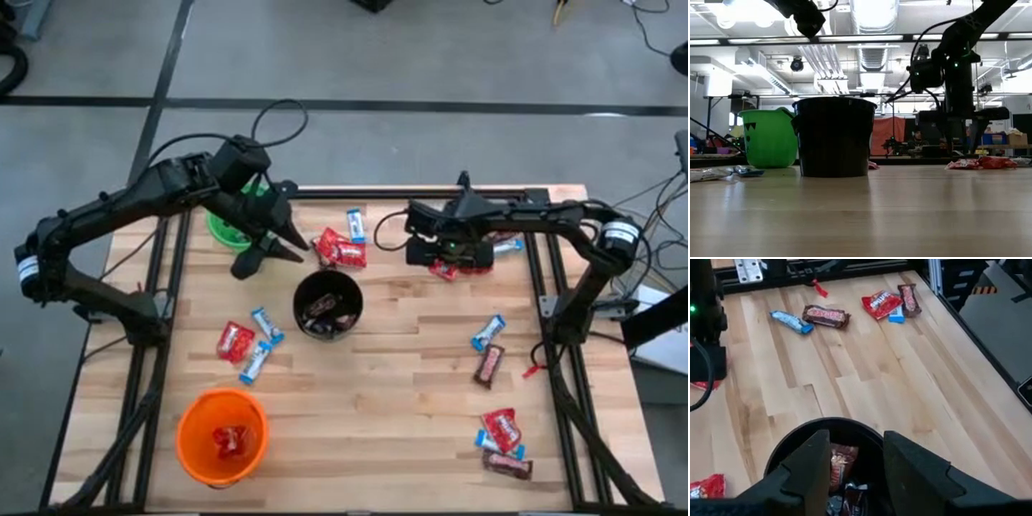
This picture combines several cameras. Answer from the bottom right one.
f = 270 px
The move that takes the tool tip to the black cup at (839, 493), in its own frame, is 0.2 centimetres left, 20.3 centimetres down and 21.1 centimetres forward.
